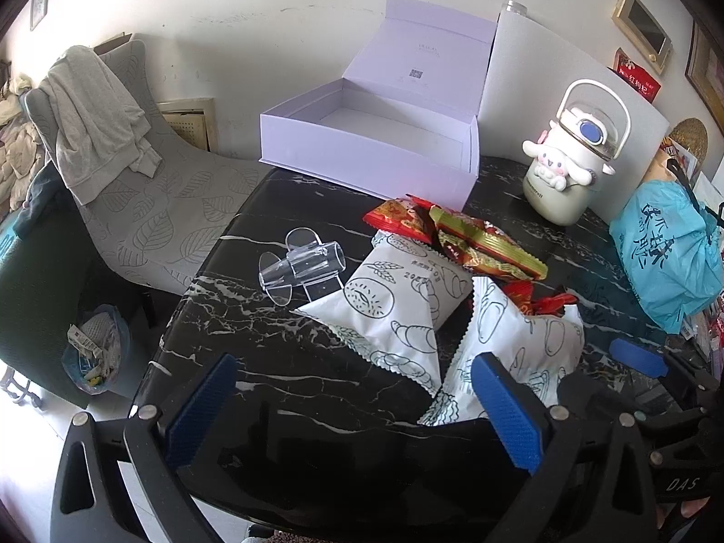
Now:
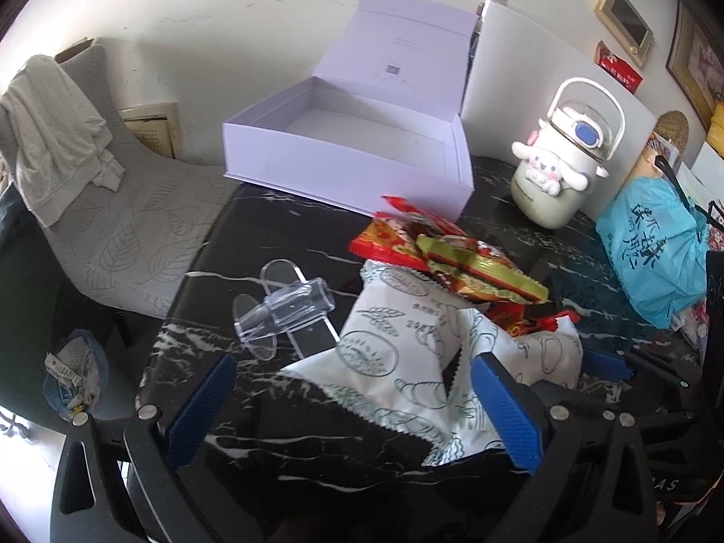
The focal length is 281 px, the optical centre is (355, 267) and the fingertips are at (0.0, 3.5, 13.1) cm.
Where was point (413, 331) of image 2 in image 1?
[409, 280]
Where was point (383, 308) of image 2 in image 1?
[385, 262]
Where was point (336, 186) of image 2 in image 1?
[359, 173]
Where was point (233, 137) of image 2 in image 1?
[268, 127]
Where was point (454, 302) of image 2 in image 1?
[455, 270]
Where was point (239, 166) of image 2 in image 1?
[272, 153]
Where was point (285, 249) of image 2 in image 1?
[308, 222]
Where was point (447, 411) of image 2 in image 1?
[439, 360]
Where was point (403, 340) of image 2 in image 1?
[399, 287]
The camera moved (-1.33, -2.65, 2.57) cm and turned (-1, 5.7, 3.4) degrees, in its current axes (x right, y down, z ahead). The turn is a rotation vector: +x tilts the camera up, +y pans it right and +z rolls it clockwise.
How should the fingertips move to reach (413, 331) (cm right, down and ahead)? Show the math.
Same point in image 1: (409, 280)
Lens distortion: small
Corrected for the turn = (409, 280) rotated by (1, -5.7, -3.4) degrees = (381, 273)
Shift in y = 273 - 331 = -58 px
Pixels from centre = 273 - 267 = 6 px
Depth = (focal length · move down - pixels from centre · move ahead) / shift = (281 · (-2.65) - 6 · 2.57) / (-58) = (-744.65 - 15.42) / (-58) = -760.07 / (-58) = 13.1 cm
Right of the camera ≈ 2.8 cm
Down from the camera ≈ 3.1 cm
From the fingertips = (right, down, depth) - fingertips = (2.8, 3.1, 13.1) - (0.0, 3.5, 13.1) = (2.8, -0.4, 0.0) cm
Between the fingers? maybe
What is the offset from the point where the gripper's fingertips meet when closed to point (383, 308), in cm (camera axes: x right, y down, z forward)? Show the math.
Same point in image 1: (385, 262)
Lens distortion: small
Corrected for the turn = (385, 262) rotated by (1, -5.7, -3.4) degrees = (356, 256)
Shift in y = 256 - 308 = -52 px
Pixels from centre = 256 - 267 = -11 px
Depth = (focal length · move down - pixels from centre · move ahead) / shift = (281 · (-2.65) - (-11) · 2.57) / (-52) = (-744.65 - (-28.27)) / (-52) = -716.38 / (-52) = 13.8 cm
Right of the camera = (x - centre x) · depth / focal length = (383 - 355) · 13.8 / 281 = 1.4 cm
Down from the camera = (y - centre y) · depth / focal length = (308 - 267) · 13.8 / 281 = 2.0 cm
From the fingertips = (right, down, depth) - fingertips = (1.4, 2.0, 13.8) - (0.0, 3.5, 13.1) = (1.4, -1.5, 0.7) cm
Between the fingers? maybe
